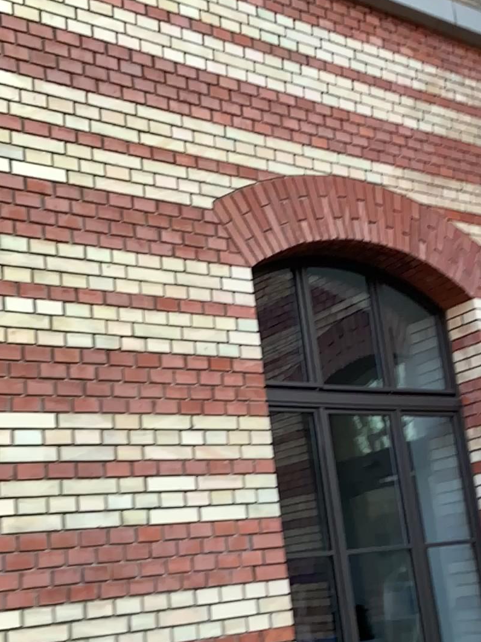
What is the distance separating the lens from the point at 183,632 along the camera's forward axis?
4.02 m

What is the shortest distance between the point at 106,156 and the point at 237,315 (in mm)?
964

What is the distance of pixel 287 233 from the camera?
496cm

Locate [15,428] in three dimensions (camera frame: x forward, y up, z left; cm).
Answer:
(388, -43, 90)

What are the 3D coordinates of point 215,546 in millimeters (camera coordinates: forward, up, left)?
(4238, -1001, 114)

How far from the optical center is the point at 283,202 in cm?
501

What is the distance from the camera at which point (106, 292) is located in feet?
14.1

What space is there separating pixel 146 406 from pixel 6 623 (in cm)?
109

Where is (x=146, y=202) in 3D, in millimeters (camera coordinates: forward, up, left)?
(4582, 558, 438)

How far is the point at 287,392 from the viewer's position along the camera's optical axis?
4780 mm

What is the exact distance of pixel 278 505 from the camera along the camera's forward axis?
4.57 m

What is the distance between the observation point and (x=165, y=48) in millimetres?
4923

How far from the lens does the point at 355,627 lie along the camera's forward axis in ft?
15.8

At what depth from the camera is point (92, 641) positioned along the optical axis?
3.80m
